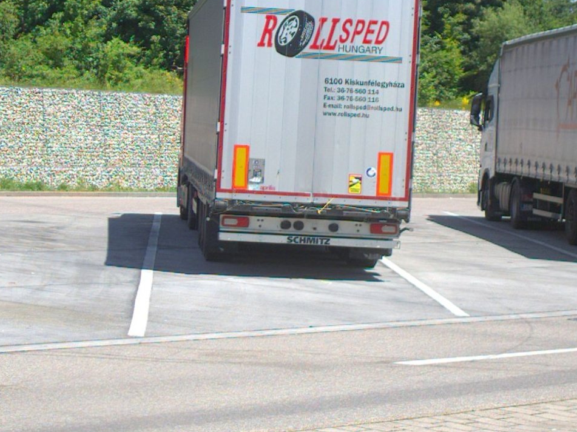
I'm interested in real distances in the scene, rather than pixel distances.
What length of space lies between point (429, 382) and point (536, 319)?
305 inches

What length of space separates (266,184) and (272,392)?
1261 cm

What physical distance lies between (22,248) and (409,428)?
19.2 metres

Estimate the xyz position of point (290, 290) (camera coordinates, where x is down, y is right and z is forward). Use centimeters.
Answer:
(89, 2, 2498)

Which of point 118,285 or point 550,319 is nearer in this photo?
point 550,319

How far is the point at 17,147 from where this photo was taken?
5172cm

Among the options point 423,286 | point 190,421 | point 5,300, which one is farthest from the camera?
point 423,286

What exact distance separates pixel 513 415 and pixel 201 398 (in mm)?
2612

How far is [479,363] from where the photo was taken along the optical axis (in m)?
16.9

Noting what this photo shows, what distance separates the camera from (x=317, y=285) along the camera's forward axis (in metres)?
25.6

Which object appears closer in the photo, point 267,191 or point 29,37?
point 267,191

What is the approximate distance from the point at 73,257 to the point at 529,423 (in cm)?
1754

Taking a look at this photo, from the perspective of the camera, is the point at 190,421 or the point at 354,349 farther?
the point at 354,349

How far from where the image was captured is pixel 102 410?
12.8 metres

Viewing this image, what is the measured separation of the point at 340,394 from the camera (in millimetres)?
14042

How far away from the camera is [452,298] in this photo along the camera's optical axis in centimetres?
2481

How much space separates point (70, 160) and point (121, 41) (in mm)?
6812

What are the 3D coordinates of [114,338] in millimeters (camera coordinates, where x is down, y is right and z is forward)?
(1107, -1570, 18728)

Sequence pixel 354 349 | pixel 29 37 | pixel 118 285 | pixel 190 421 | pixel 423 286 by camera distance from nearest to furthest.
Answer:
pixel 190 421
pixel 354 349
pixel 118 285
pixel 423 286
pixel 29 37

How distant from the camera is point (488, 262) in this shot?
3169cm

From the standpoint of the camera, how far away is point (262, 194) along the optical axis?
26.7m

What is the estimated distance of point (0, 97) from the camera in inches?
2029

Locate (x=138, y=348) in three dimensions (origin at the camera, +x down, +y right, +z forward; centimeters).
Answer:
(113, -128, 1771)
